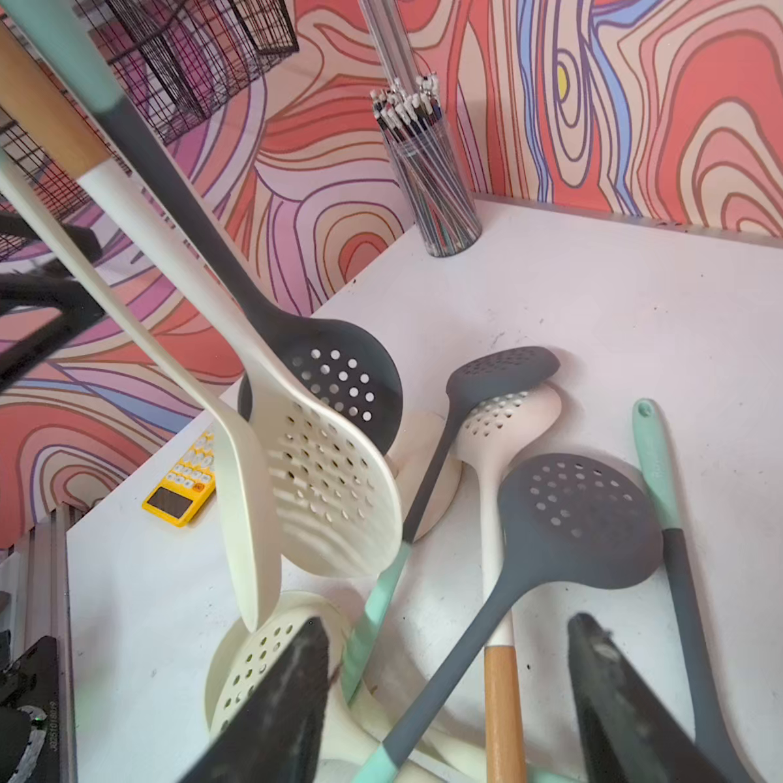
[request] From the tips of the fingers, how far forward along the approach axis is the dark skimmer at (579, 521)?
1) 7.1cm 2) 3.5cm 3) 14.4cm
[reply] 3
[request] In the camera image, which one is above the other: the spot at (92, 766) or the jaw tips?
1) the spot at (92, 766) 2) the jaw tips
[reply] 2
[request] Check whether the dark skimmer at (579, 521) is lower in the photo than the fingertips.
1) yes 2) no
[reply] 2
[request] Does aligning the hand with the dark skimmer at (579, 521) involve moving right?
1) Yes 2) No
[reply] 1
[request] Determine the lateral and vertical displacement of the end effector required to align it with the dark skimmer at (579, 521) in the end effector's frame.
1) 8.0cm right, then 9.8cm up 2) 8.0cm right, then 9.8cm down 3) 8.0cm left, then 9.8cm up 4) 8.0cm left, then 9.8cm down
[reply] 2
